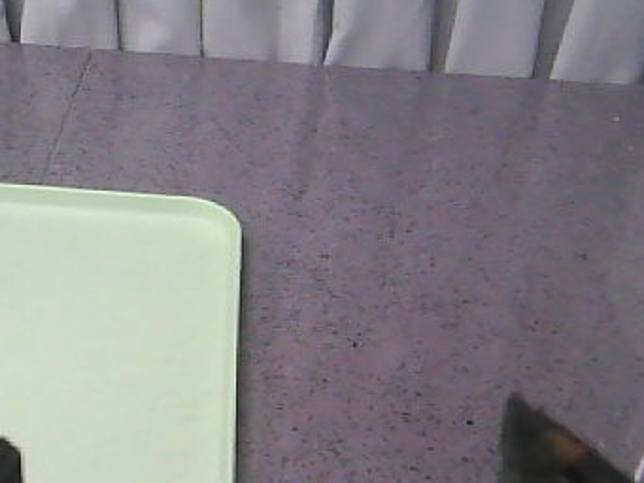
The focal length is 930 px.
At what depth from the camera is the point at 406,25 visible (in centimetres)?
76.5

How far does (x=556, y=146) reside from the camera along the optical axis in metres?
0.698

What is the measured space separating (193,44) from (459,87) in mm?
222

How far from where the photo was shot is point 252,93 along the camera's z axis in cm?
72.0

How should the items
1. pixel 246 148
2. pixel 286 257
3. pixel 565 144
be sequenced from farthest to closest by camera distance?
pixel 565 144
pixel 246 148
pixel 286 257

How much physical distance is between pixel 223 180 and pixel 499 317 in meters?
0.200

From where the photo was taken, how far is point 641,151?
2.308ft

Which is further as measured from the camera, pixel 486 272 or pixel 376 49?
pixel 376 49

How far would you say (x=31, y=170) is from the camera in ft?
1.919

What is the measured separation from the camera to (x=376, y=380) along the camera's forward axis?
0.459 meters

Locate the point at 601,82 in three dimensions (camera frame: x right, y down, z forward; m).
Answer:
(0.232, -0.133, 0.807)

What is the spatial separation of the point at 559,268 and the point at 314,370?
181mm

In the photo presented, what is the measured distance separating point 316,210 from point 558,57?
31.3 centimetres

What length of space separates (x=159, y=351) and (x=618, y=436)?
0.219 meters

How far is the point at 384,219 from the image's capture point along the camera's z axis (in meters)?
0.584

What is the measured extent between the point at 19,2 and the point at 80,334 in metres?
0.405

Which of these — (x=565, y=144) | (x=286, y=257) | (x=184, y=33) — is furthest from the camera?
(x=184, y=33)

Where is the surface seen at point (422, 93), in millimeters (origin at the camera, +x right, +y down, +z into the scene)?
(79, -119, 754)

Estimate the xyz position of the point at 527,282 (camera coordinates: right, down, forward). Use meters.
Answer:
(0.117, 0.023, 0.545)

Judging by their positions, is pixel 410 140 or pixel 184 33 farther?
pixel 184 33

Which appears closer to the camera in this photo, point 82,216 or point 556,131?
point 82,216

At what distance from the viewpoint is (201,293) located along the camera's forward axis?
0.495 metres

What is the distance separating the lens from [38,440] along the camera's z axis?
1.294 feet
